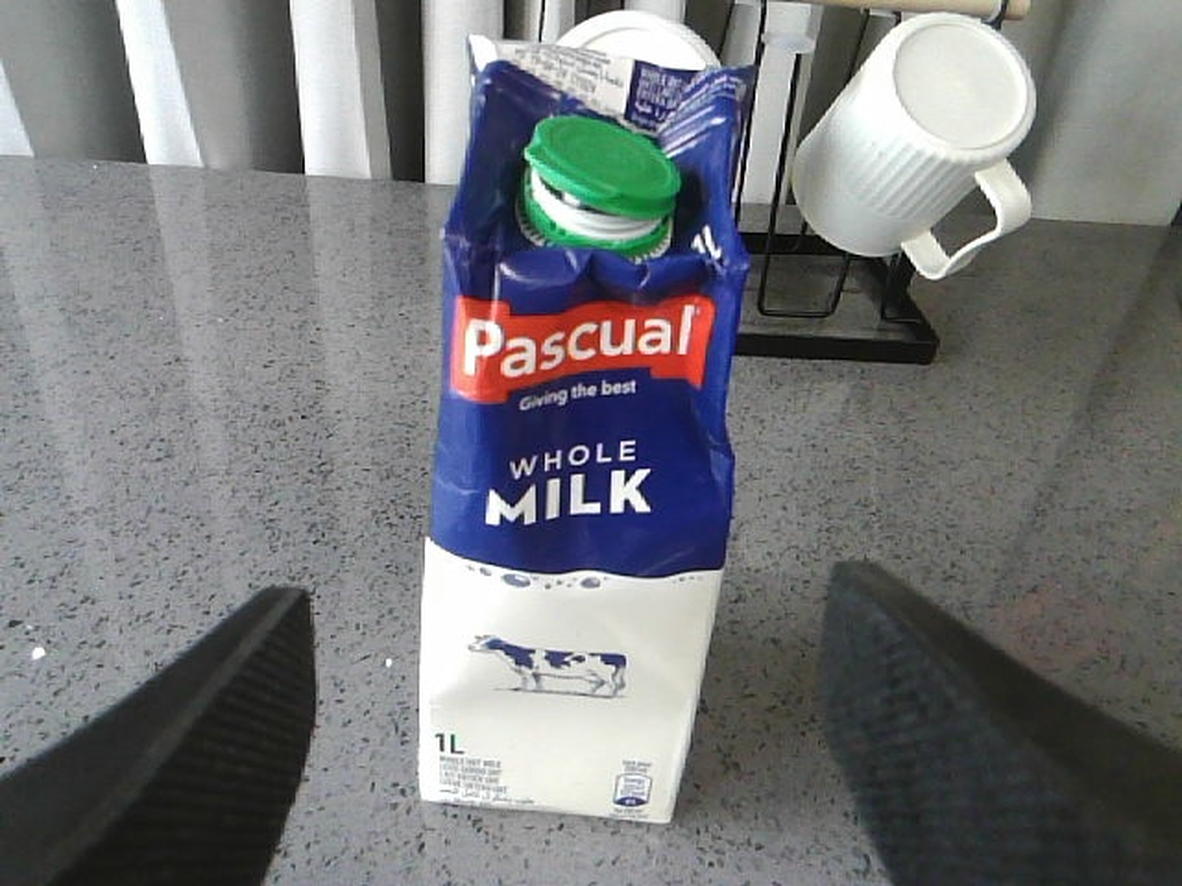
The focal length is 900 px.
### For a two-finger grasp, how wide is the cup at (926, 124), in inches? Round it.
4 inches

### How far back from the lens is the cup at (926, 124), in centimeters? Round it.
39 centimeters

